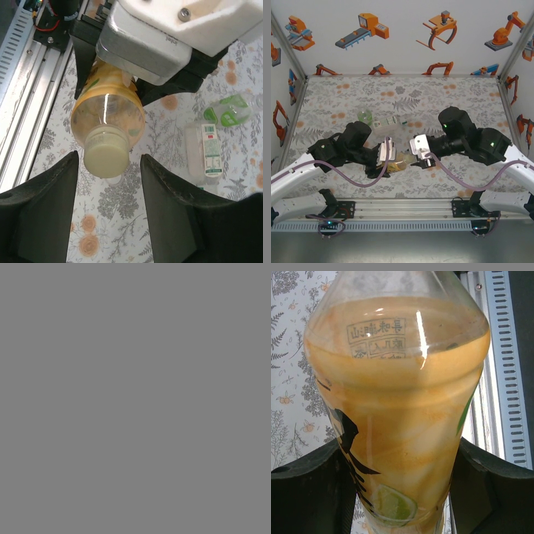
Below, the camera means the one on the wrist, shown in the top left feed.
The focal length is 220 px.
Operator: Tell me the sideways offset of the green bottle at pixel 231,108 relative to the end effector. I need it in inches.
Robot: right by 9.9
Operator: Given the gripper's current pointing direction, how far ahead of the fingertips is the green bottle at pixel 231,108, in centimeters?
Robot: 24.7
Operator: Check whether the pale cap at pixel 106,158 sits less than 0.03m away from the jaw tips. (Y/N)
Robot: Y.
